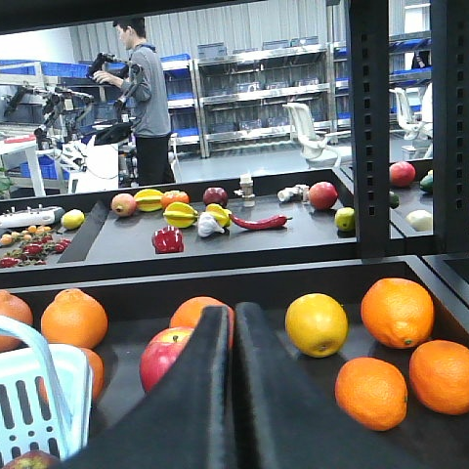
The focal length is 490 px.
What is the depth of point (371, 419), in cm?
51.2
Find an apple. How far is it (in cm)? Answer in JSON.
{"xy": [321, 194], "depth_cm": 129.5}
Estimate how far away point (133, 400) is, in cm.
65.7
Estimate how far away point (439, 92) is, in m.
0.747
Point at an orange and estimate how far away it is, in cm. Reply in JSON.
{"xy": [446, 370], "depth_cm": 52.1}
